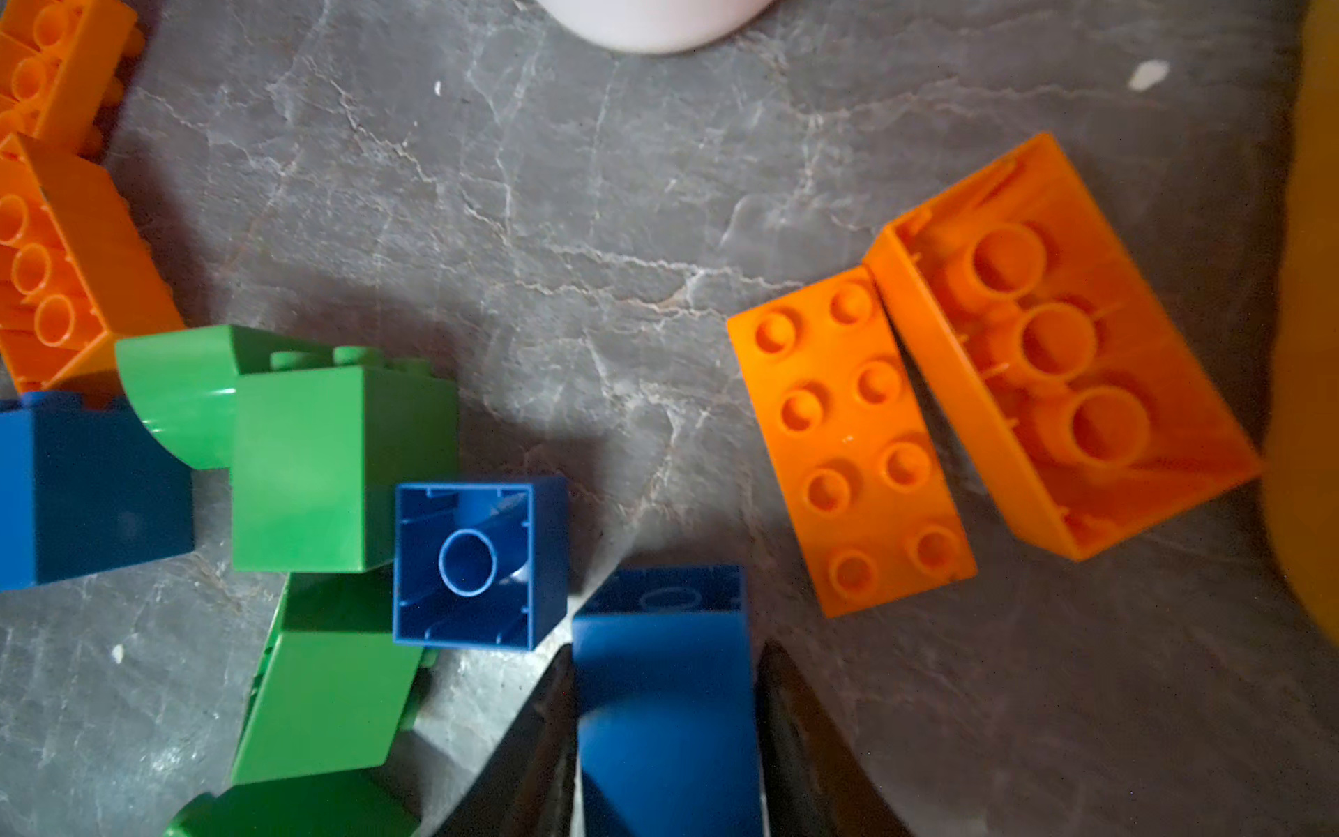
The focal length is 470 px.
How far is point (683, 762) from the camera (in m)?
0.079
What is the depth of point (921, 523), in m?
0.096
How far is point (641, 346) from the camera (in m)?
0.117
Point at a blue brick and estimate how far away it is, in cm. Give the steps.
Location: (663, 724)
Edges: (577, 706), (754, 701)
Apparent span = sqrt((754 - 577)^2 + (706 - 701)^2) = 177 px
Actual span ≈ 3.0 cm
Depth = focal length * actual span / apparent span = 470 * 3.0 / 177 = 8.0 cm
